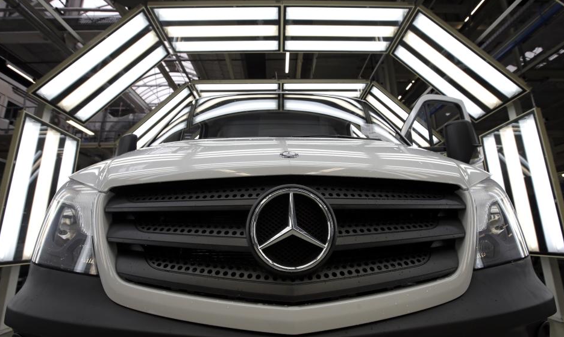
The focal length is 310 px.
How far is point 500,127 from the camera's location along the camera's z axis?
173 inches

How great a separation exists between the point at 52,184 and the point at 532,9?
28.8ft

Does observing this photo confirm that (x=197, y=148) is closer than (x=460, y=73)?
Yes

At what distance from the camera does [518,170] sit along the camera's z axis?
4.17 metres

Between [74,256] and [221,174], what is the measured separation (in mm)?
594

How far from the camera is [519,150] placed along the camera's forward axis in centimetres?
410

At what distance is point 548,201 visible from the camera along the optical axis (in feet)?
12.2

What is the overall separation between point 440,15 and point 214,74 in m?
7.13

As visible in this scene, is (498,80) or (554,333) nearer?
(554,333)

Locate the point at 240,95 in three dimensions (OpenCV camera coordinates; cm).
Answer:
(-36, -63, 265)

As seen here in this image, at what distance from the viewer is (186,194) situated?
1.17 metres

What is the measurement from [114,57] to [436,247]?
4.36 metres

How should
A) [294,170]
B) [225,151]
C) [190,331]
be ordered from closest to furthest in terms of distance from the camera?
[190,331], [294,170], [225,151]

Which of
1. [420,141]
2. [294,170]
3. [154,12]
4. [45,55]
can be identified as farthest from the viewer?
[45,55]

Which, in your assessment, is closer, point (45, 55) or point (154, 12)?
point (154, 12)

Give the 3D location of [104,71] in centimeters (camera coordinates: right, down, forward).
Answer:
(-235, -128, 408)

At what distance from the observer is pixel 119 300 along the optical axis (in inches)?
39.9

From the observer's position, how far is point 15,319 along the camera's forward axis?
999mm

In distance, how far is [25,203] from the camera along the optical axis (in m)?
3.76

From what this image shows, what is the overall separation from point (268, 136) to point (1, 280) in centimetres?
387

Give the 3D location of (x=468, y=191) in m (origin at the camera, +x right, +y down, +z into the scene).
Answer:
(0.77, 0.10, 1.26)

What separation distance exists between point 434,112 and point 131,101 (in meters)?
12.6

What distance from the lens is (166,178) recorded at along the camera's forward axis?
45.2 inches
